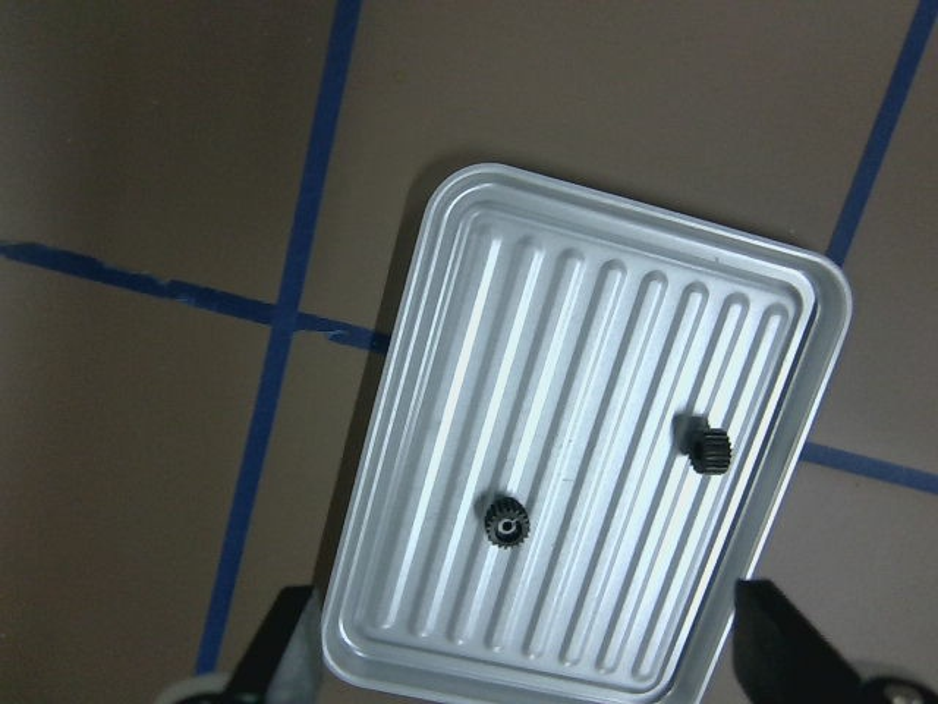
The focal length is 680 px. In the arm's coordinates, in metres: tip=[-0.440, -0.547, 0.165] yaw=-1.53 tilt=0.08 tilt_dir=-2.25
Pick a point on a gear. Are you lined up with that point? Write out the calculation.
Gear: pixel (506, 517)
Going straight down, the gripper lands at: (476, 417)
Error right in the image: about 0.012 m
Error up in the image: about -0.047 m
Image right, in the arm's axes = (cos(yaw), sin(yaw)) = (cos(-1.53), sin(-1.53)) = (0.041, -0.999)
Image up, in the arm's axes = (-sin(yaw), cos(yaw)) = (0.999, 0.041)
Move = error right * image right + error up * image up = 0.012 * (0.041, -0.999) + (-0.047) * (0.999, 0.041) = (-0.046, -0.014) m
Target = tip + move = (-0.440, -0.547) + (-0.046, -0.014) = (-0.486, -0.561) m
Distance to move = sqrt((-0.046)^2 + (-0.014)^2) = 0.048 m
Lined up (within 0.02 m)? 0.048 >= 0.02, so no
